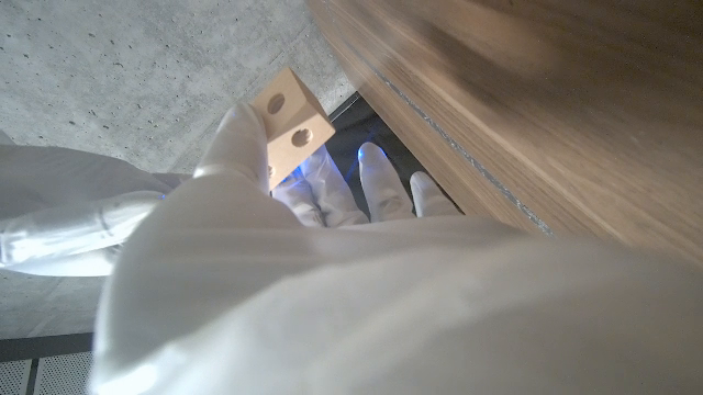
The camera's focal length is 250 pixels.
1. Which is farther from the spot the photo was taken from, the surface at (63, 70) or the surface at (81, 309)?
The surface at (81, 309) is the more distant one.
2. What's the distance to the block from the camera position (cm)? Answer 'none' if you can't see it.
It's 11.5 centimetres away.
3. What's the 3D distance the surface at (403, 115) to the surface at (567, 130) (cm)?
My estimate is 32.4 centimetres.
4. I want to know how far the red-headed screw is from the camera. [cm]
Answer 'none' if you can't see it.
none
